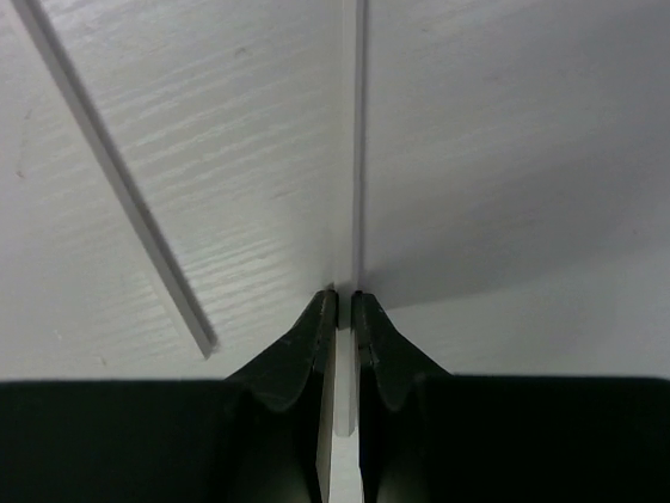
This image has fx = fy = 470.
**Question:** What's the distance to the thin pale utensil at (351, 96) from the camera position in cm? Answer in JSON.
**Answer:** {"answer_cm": 12}

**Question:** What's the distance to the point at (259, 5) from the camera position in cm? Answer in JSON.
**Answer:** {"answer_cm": 11}

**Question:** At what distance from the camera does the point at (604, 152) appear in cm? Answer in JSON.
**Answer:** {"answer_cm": 13}

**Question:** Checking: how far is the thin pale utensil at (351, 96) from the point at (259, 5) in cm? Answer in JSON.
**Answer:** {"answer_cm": 3}

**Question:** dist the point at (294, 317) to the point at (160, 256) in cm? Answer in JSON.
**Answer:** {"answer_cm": 5}

